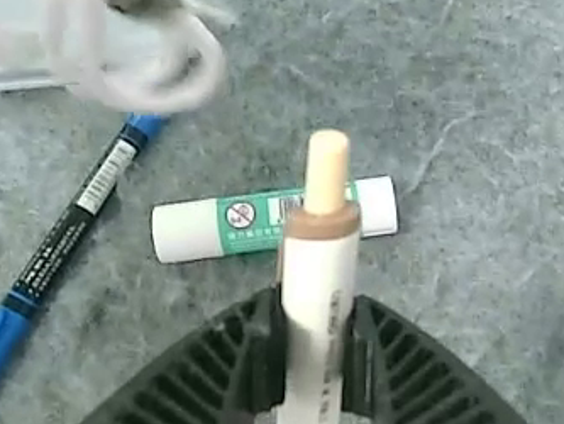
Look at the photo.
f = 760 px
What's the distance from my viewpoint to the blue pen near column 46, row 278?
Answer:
Its depth is about 10.6 inches.
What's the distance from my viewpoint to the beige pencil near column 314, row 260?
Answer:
Its depth is about 4.9 inches.
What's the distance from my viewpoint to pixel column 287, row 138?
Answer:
Its depth is about 11.3 inches.
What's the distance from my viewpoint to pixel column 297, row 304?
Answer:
Its depth is about 5.0 inches.
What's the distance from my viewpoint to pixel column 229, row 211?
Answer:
Its depth is about 10.2 inches.
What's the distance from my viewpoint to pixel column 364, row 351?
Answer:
Its depth is about 4.9 inches.
